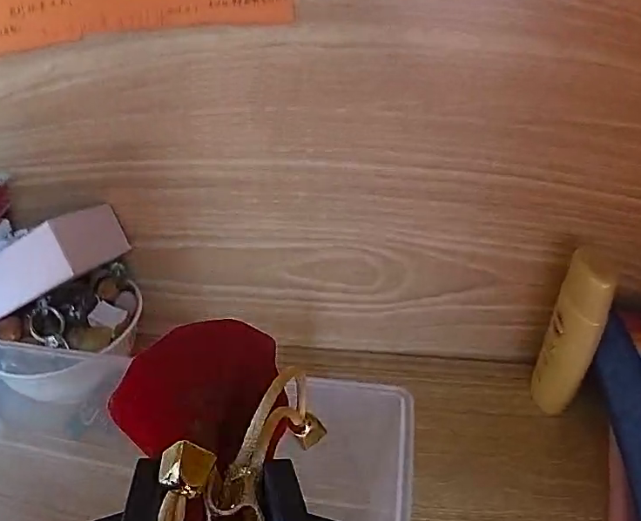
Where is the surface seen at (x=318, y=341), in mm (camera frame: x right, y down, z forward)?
(-1, 55, 364)

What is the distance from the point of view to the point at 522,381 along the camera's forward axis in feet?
1.120

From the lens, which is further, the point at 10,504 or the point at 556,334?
the point at 556,334

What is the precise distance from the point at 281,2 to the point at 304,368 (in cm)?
22.6

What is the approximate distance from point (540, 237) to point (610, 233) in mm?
49

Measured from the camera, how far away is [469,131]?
0.287m

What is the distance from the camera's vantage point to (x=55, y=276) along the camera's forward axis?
0.263 meters

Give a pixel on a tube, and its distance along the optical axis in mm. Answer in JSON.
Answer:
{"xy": [570, 333], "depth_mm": 286}

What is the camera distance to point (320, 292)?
34.6cm

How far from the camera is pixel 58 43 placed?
0.271 meters

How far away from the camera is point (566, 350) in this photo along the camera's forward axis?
11.45 inches

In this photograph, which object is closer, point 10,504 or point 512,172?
point 10,504

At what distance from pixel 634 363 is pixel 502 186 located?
0.409 feet

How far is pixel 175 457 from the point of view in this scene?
0.095 m

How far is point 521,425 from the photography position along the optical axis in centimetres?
30.9

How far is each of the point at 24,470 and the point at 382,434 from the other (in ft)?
0.668

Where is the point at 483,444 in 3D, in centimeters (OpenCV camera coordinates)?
(10.0, 10.3, 29.6)

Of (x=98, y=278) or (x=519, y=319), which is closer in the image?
(x=98, y=278)

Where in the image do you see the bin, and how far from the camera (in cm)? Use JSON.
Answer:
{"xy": [374, 463], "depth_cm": 25.4}
